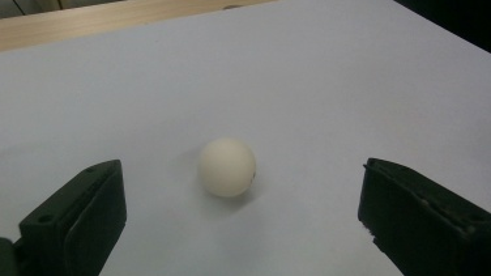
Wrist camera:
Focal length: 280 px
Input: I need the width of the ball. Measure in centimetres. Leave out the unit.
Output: 3.7
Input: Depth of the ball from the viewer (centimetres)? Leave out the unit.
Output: 17.7
